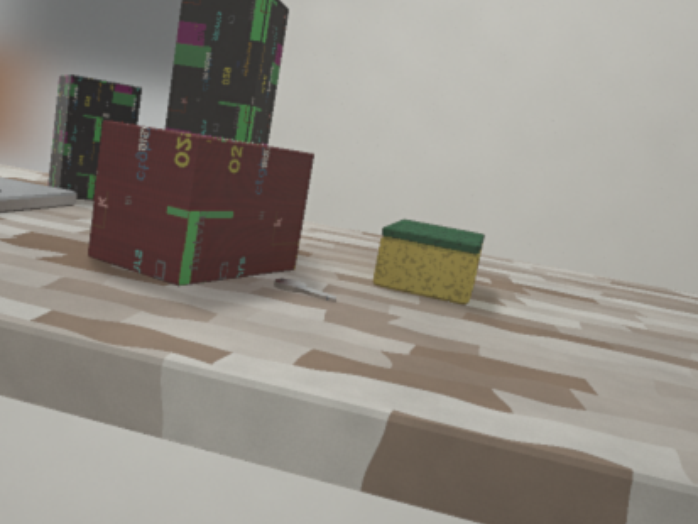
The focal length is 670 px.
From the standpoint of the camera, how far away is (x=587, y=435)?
0.802 feet

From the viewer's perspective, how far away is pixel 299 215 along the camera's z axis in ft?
1.438

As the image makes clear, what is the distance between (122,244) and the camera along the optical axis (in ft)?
1.184

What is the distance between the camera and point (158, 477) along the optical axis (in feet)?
5.154

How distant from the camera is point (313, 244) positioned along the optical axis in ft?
1.931

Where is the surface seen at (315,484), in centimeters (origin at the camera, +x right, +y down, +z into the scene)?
(-8.9, 56.2, 170.3)

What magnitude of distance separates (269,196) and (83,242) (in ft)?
0.409

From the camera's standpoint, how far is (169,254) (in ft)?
1.134

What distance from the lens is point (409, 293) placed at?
44.3 cm

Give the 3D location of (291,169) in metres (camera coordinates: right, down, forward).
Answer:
(-0.036, -0.058, 0.416)

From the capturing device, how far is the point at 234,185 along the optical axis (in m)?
0.367

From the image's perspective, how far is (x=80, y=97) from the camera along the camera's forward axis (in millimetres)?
587

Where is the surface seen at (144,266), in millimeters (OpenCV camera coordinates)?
(-111, 2, 354)
